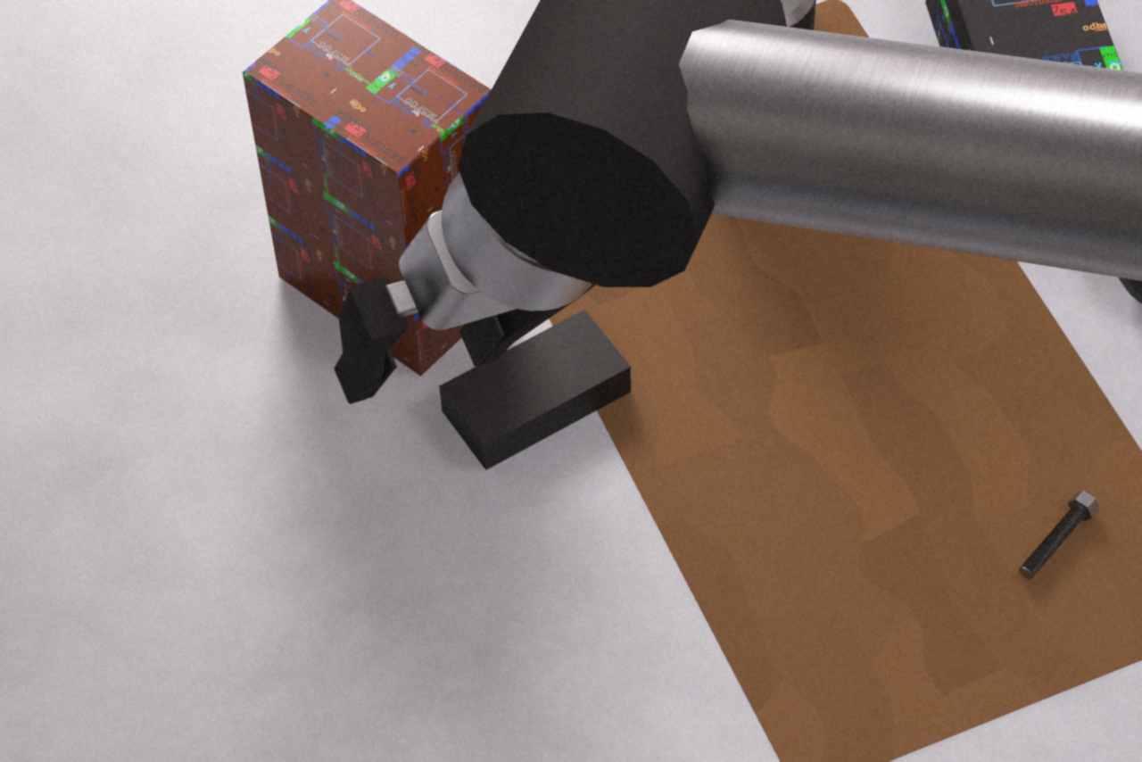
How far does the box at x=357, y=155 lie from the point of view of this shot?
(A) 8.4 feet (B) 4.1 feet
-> B
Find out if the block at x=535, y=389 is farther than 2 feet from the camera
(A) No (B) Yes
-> B
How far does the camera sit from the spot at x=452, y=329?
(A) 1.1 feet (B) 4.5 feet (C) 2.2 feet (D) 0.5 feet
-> B
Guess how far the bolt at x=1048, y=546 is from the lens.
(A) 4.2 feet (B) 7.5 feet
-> A
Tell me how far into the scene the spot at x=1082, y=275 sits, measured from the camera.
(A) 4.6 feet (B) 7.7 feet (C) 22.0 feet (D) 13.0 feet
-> A
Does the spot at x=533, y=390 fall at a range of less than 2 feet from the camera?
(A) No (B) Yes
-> A
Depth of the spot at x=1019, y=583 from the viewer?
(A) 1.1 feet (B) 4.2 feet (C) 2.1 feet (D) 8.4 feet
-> B
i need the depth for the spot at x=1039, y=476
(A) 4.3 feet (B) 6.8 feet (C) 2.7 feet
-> A
